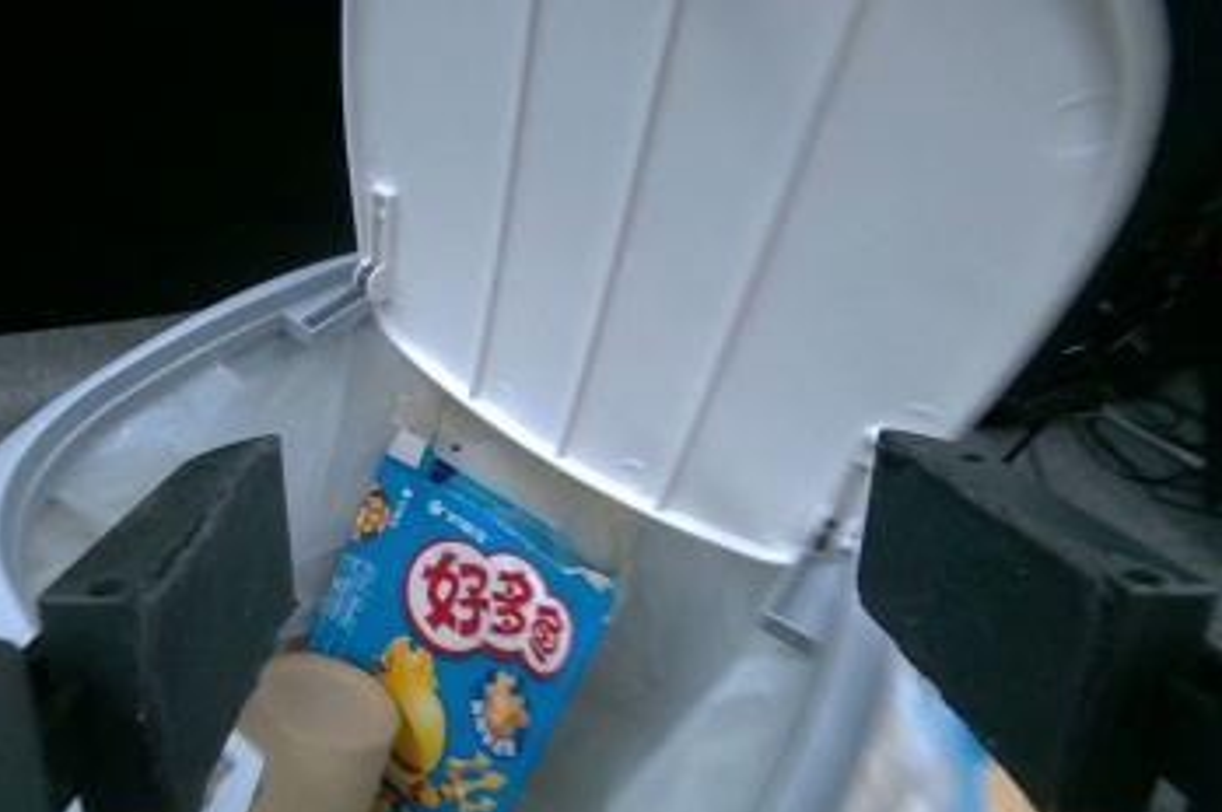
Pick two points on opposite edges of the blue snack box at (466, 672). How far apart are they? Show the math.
Actual span ≈ 9.9 cm
Edge pixels: (325, 599), (555, 718)
Span in pixels = √((555 - 325)² + (718 - 599)²) = 259 px
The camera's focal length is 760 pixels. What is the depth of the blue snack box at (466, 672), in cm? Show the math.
Depth = focal length · actual span / span in pixels = 760 · 9.9 / 259 = 29.1 cm
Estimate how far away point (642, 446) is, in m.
0.20
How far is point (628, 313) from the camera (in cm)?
18.4
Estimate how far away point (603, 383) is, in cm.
19.8
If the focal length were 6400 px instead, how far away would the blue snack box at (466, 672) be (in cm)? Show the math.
Depth = focal length · actual span / span in pixels = 6400 · 9.9 / 259 = 244.6 cm
